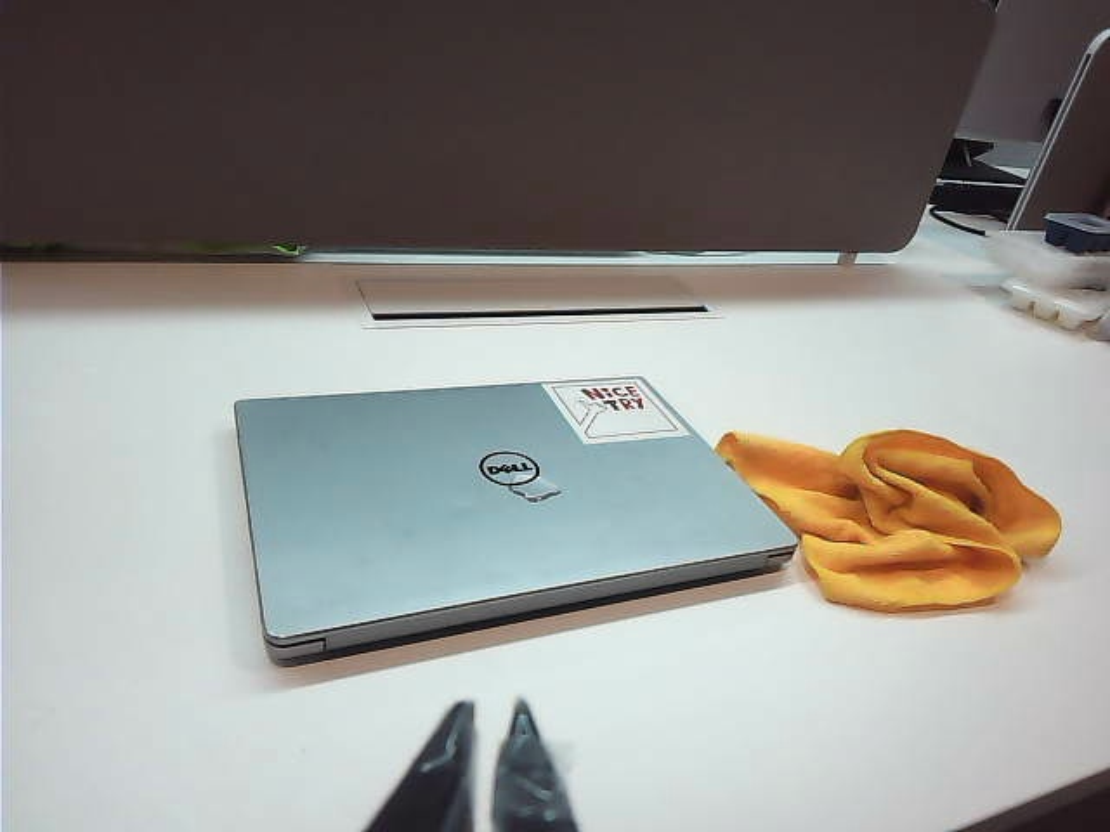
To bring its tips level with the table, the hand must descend 0.24 m.
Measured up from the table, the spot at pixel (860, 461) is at 0.05 m.
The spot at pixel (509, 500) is 0.02 m above the table.
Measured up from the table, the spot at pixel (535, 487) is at 0.02 m.
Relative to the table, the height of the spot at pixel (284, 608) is 0.02 m.
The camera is 0.32 m above the table.
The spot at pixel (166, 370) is 0.00 m above the table.
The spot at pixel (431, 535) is 0.02 m above the table.
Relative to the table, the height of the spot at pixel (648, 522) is 0.02 m.
